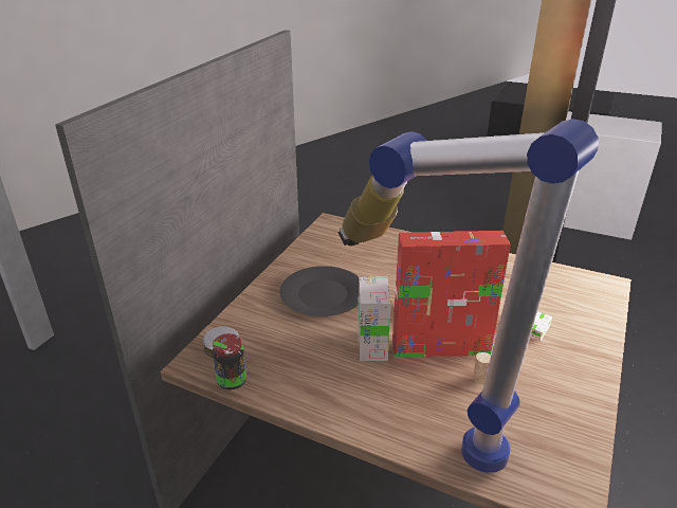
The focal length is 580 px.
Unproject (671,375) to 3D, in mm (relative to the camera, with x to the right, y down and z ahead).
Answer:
(1207, 441, 2209)

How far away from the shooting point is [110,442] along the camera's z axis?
6.283 feet

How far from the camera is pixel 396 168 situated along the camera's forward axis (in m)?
0.849

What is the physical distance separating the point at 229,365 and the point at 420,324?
428mm

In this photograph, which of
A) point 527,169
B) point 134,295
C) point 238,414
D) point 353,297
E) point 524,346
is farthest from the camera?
point 238,414

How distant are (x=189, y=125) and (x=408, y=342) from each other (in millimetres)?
719

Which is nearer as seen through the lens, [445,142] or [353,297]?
[445,142]

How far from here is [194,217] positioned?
57.73 inches

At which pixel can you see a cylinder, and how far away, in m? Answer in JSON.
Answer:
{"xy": [481, 367], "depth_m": 1.264}

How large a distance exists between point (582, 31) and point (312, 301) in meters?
1.479

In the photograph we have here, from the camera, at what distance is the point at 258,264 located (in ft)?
6.016

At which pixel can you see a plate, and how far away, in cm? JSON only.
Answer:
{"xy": [321, 291], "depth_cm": 156.9}

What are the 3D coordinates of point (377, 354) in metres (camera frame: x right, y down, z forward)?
(0.087, 0.227, 1.335)

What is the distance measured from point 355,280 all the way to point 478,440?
0.610 m

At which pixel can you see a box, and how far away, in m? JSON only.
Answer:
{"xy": [373, 319], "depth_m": 1.281}

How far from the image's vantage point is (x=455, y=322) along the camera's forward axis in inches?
51.55

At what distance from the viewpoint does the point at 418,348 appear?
53.04 inches

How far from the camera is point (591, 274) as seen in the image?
1.644 m

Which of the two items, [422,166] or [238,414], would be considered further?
[238,414]

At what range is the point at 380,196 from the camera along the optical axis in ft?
3.052
